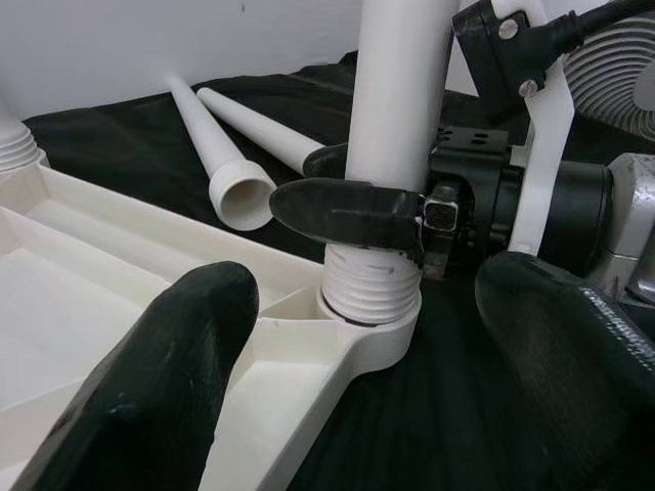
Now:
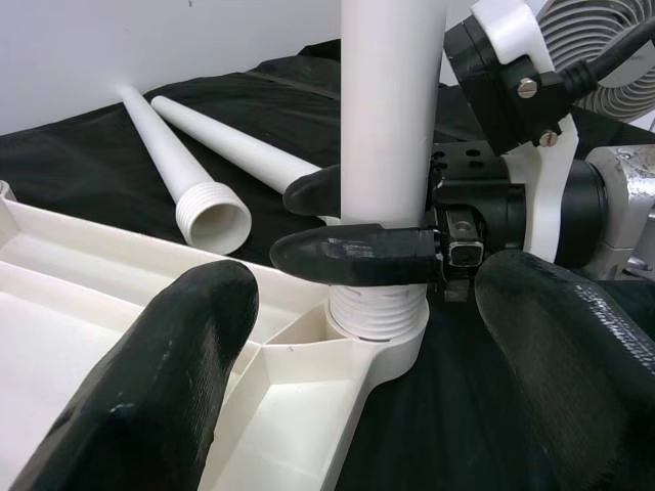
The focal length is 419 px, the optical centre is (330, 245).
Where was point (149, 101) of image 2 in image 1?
[195, 92]
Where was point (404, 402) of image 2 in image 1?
[397, 399]
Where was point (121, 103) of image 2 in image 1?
[169, 92]
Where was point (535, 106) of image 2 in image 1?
moved
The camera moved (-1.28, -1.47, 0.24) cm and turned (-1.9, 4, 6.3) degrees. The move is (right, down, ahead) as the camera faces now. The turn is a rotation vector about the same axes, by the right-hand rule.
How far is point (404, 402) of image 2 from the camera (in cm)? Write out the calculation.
Same point in image 1: (397, 399)
Lens distortion: small
Without the rotation = (397, 399) rotated by (1.9, -4, -6.3) degrees = (382, 376)
Parallax in y = 376 - 402 = -26 px
Pixels from centre = 376 - 245 = 131 px
Depth = (focal length * move down - pixels from centre * move ahead) / parallax = (419 * (-1.47) - 131 * 0.24) / (-26) = (-615.93 - 31.44) / (-26) = -647.37 / (-26) = 24.9 cm
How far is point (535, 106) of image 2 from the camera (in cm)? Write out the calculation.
Same point in image 1: it moved, so can't triangulate
Estimated depth: about 13.1 cm
